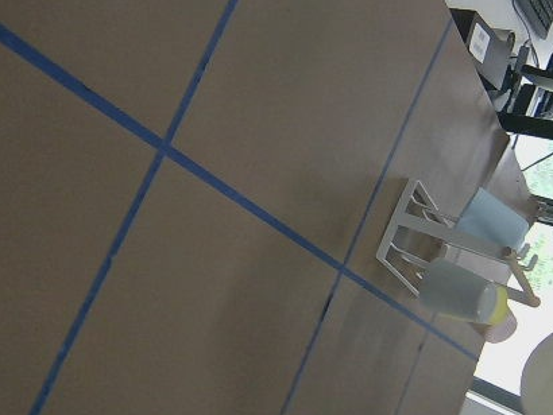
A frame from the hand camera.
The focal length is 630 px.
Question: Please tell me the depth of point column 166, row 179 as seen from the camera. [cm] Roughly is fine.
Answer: Approximately 52 cm.

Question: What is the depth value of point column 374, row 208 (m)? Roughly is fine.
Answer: Approximately 0.79 m.

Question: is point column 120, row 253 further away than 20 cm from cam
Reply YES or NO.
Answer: YES

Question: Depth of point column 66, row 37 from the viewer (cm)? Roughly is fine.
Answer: About 42 cm.

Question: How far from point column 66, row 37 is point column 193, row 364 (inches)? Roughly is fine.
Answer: Roughly 13 in in a straight line.

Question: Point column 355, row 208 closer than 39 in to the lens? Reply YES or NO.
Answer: YES

